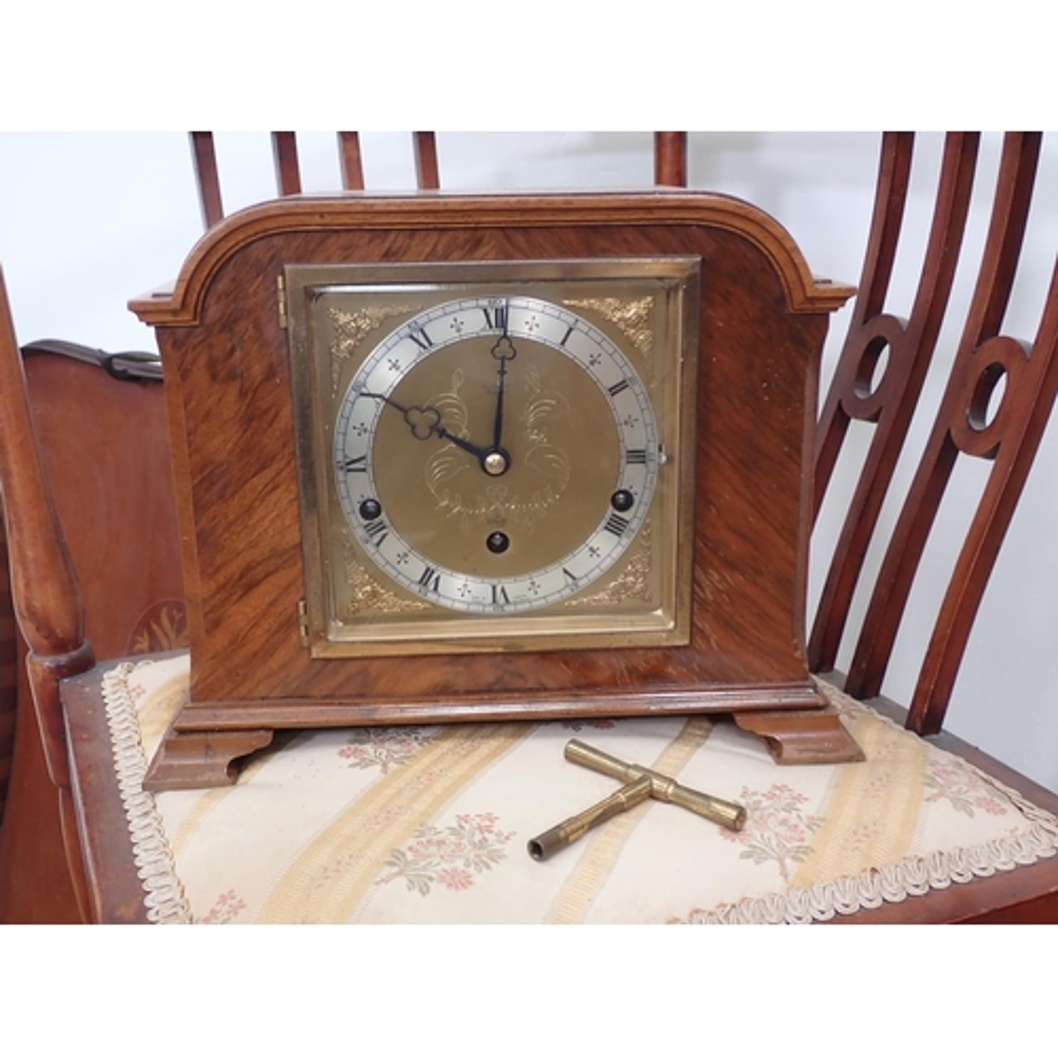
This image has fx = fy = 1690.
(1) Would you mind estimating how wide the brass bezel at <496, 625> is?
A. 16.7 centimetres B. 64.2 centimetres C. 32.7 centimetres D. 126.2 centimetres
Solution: A. 16.7 centimetres
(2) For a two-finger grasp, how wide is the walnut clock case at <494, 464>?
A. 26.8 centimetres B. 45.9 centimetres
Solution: A. 26.8 centimetres
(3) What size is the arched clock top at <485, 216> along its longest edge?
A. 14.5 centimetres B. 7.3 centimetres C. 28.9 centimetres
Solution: C. 28.9 centimetres
